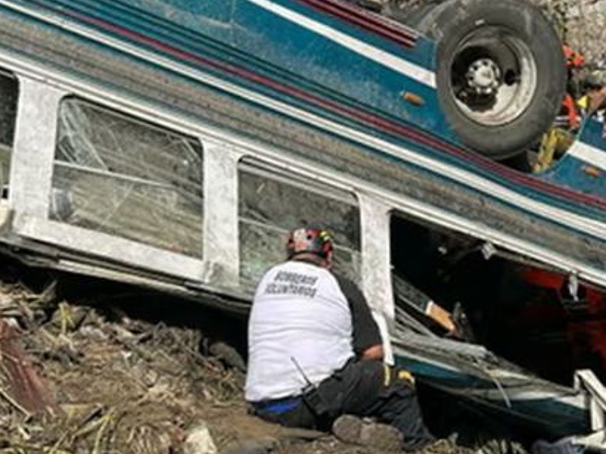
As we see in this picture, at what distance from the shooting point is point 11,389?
14.7 feet

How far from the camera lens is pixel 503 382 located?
5.56 metres

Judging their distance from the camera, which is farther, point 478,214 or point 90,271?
point 478,214

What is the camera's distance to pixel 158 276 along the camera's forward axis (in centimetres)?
470

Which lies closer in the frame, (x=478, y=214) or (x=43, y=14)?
(x=43, y=14)

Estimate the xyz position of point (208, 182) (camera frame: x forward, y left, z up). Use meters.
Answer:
(4.84, 0.38, 0.18)

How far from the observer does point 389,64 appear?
5.26 metres

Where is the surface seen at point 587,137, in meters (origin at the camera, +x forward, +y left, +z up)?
(5.96, -1.46, 0.46)

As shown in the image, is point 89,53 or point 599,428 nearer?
point 89,53

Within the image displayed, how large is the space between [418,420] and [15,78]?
213 cm

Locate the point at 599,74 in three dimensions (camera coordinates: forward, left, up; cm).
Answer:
(1258, -321, 165)

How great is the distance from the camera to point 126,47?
4.73m

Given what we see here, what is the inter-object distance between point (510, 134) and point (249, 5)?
1459 mm

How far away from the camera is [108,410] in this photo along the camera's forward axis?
443 centimetres

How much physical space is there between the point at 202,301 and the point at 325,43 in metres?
1.22

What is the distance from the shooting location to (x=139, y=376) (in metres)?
4.89

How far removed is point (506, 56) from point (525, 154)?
1.61 feet

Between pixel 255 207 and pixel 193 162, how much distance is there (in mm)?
332

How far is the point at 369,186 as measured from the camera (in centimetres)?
520

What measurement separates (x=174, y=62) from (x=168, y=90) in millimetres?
119

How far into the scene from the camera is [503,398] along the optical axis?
5648 millimetres
